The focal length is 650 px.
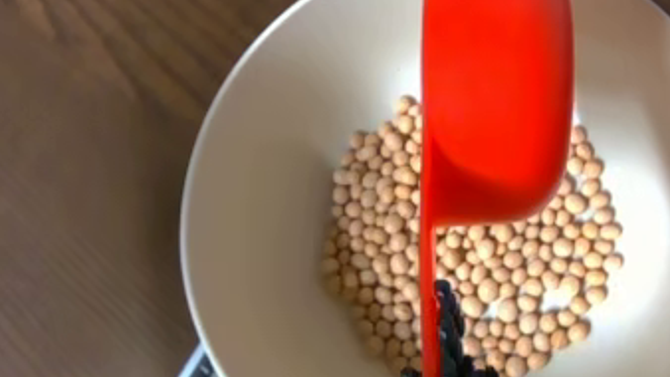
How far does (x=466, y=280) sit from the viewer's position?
23.3 centimetres

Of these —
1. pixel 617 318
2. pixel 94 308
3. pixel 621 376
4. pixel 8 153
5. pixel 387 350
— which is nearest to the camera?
pixel 621 376

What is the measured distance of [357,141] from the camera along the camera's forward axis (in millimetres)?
259

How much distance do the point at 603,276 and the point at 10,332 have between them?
0.294m

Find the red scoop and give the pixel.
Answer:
(494, 76)

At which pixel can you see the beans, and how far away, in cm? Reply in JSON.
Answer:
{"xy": [470, 254], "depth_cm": 23.5}

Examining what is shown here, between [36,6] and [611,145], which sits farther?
[36,6]

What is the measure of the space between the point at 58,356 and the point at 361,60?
0.218 meters

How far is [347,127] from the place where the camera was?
0.846ft

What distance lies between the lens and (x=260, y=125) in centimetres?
23.0

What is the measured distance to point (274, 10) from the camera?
0.346 m

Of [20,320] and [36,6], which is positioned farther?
[36,6]

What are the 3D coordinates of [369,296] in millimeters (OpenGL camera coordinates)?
(14, -41, -244)

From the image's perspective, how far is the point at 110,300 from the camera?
336 millimetres

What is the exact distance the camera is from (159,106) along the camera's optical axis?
35.6 centimetres

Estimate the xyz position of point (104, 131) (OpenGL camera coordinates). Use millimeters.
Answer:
(-121, 30, -363)

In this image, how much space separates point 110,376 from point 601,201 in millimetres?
244

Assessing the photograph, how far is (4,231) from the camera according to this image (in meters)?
0.369

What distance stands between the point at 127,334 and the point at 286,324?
0.134m
